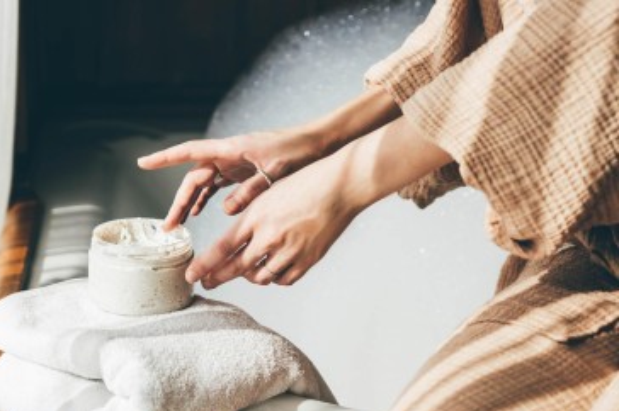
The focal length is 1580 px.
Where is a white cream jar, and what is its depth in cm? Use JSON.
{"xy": [140, 267], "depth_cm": 129.4}
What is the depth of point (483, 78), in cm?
104.9
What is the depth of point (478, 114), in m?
1.044
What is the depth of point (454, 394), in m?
1.060
